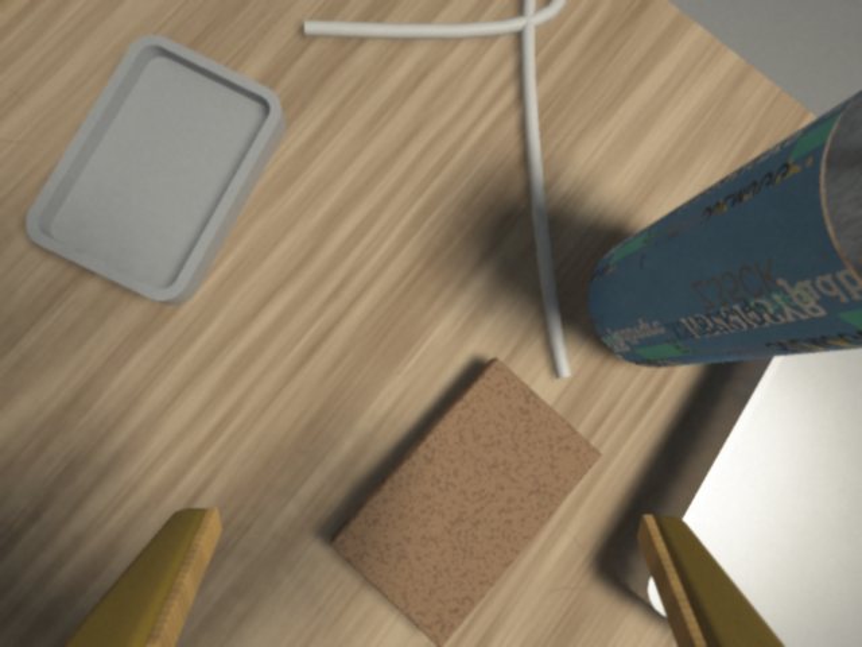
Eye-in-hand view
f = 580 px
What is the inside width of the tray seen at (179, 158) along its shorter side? 54 mm.
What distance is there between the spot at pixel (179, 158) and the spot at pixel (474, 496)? 170 mm.
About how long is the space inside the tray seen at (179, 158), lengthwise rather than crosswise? 83 mm.
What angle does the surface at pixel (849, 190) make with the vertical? 45 deg.
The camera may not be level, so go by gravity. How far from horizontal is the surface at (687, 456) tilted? 90 deg.
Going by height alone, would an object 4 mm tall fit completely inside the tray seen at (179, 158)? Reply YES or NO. YES.
